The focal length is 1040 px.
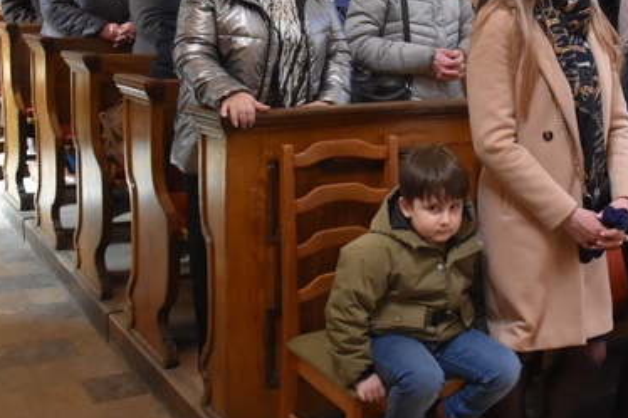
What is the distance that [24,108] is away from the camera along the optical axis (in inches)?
197

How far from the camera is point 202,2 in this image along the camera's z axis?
109 inches

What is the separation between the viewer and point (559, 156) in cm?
237

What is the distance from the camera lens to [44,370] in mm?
3398

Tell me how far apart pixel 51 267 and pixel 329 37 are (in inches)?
74.8

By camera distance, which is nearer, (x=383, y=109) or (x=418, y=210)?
(x=418, y=210)

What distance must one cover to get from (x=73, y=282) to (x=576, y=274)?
7.30 ft

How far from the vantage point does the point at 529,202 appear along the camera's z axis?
2.30m

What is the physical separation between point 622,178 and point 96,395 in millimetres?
1711

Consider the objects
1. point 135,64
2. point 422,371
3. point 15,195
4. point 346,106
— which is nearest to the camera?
point 422,371

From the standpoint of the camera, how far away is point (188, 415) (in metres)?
2.96

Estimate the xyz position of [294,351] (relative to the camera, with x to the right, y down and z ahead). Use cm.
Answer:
(-5, 35, 258)

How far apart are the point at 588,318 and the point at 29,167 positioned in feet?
12.1

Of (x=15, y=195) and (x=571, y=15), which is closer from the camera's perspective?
(x=571, y=15)

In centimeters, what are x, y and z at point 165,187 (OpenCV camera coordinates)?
(-45, -7, 321)

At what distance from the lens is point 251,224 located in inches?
105

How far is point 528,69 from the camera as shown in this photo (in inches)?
90.8

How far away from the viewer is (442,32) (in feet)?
10.2

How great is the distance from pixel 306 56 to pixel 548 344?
3.46 ft

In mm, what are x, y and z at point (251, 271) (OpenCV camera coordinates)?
(-160, 160, 2723)

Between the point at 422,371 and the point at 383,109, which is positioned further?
the point at 383,109

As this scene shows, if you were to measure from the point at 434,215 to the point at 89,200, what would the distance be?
2.00 meters

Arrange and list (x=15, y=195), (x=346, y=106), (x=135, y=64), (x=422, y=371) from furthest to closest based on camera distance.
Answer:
(x=15, y=195), (x=135, y=64), (x=346, y=106), (x=422, y=371)
